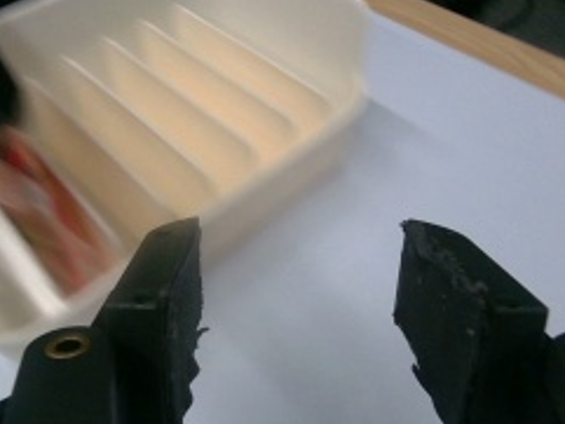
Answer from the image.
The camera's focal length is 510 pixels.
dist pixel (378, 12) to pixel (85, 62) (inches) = 10.7
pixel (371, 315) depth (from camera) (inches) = 9.9
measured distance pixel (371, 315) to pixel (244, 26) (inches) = 7.6
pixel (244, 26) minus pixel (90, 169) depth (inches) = 2.5
